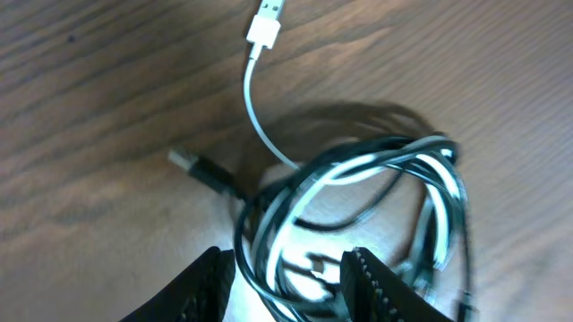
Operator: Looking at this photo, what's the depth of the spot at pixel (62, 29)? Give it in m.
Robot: Maybe 0.144 meters.
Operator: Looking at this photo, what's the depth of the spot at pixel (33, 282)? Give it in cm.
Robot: 14.9 centimeters.
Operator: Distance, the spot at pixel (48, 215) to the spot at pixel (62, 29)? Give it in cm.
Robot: It comes to 9.4 centimeters.
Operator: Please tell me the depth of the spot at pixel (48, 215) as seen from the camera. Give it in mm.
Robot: That's 148 millimeters.
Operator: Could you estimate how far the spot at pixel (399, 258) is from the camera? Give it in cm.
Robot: It's about 17.8 centimeters away.
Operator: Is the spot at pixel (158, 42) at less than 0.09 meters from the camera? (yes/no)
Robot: no
